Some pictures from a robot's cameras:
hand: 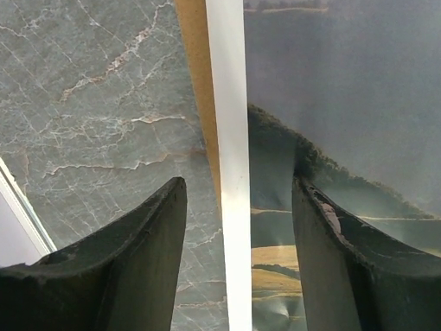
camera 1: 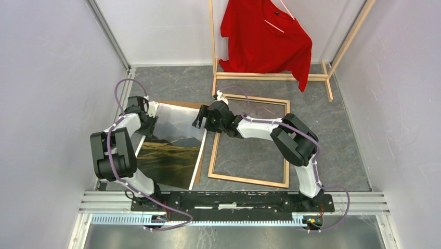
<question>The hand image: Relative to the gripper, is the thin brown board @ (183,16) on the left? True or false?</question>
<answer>True</answer>
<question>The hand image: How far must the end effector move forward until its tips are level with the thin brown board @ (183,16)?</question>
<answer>~3.4 centimetres</answer>
